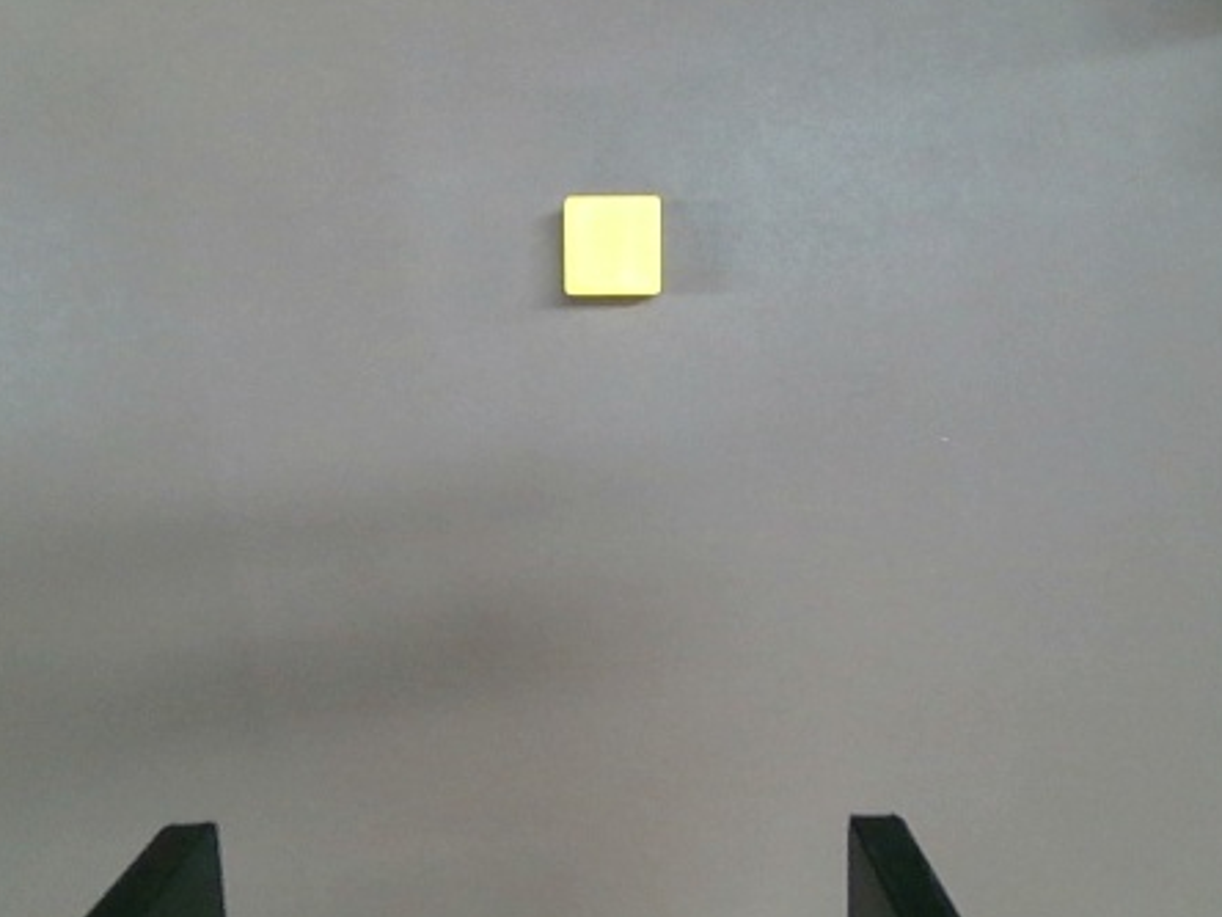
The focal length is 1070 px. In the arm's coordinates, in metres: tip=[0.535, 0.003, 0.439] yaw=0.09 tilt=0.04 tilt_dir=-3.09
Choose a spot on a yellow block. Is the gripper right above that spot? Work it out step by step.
Yellow block: pixel (609, 232)
Spot straight below the gripper: (611, 466)
Error right in the picture ≈ 0.001 m
Error up in the picture ≈ 0.126 m
Picture right, in the arm's axes = (cos(yaw), sin(yaw)) = (cos(0.09), sin(0.09)) = (0.996, 0.090)
Picture up, in the arm's axes = (-sin(yaw), cos(yaw)) = (-0.090, 0.996)
Move = error right × picture right + error up × picture up = 0.001 × (0.996, 0.090) + 0.126 × (-0.090, 0.996) = (-0.010, 0.126) m
Goal = tip + move = (0.535, 0.003) + (-0.010, 0.126) = (0.525, 0.129) m
Length of the move = √((-0.010)² + 0.126²) = 0.126 m
Lined up (within 0.02 m)? 0.126 ≥ 0.02, so no
